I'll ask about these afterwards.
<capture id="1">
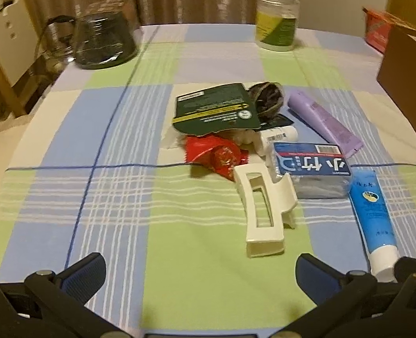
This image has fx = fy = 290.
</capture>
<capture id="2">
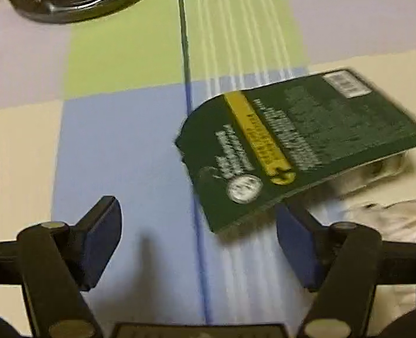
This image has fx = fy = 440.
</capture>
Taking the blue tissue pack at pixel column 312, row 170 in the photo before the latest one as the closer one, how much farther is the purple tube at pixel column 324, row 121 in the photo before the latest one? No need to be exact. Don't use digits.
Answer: Seven centimetres
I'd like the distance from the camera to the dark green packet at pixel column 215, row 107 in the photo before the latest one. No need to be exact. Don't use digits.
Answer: Thirty-two centimetres
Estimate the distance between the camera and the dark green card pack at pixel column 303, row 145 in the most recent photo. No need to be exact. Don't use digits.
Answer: Nineteen centimetres
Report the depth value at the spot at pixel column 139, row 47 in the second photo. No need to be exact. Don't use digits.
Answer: Twenty-six centimetres
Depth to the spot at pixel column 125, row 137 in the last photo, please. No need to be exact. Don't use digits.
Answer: Twenty-three centimetres
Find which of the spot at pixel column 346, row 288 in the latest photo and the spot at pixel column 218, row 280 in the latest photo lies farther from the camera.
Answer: The spot at pixel column 218, row 280 in the latest photo
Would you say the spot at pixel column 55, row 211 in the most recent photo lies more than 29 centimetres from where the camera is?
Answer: No
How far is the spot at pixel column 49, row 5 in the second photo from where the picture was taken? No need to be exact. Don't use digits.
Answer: Twenty-seven centimetres
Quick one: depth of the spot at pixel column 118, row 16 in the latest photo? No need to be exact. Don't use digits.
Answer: Twenty-eight centimetres
